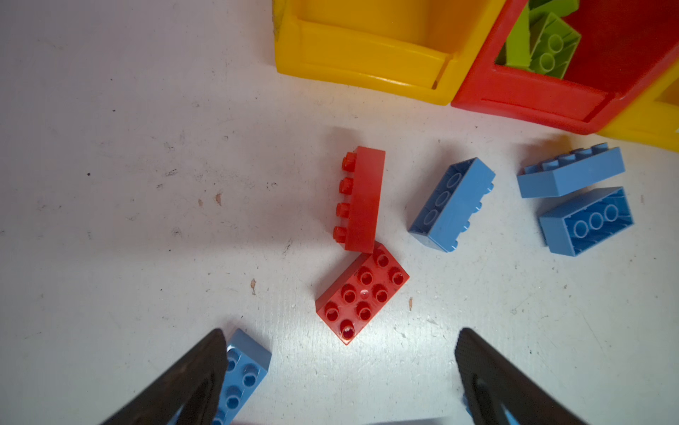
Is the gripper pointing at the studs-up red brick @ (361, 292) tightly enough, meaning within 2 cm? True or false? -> false
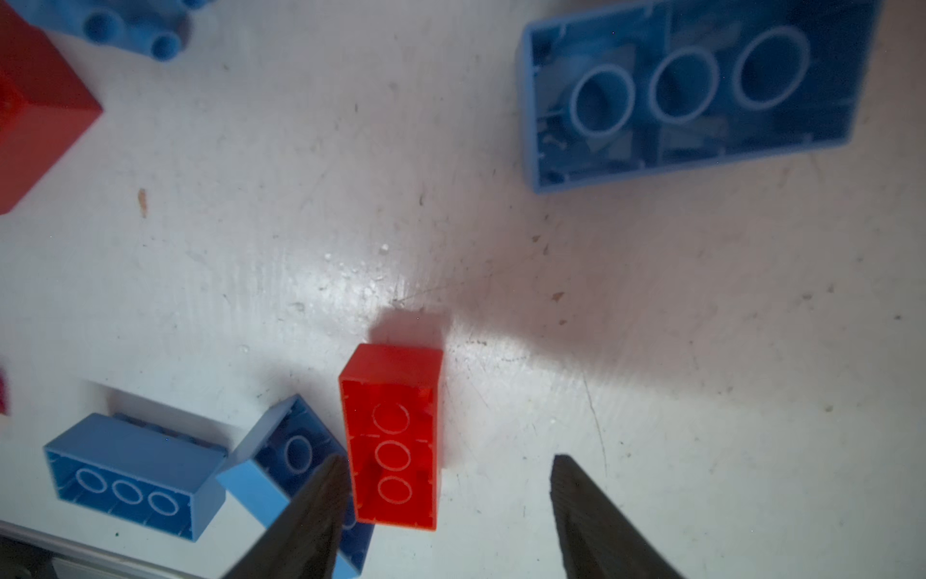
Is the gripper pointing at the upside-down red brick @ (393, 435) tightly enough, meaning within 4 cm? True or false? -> true
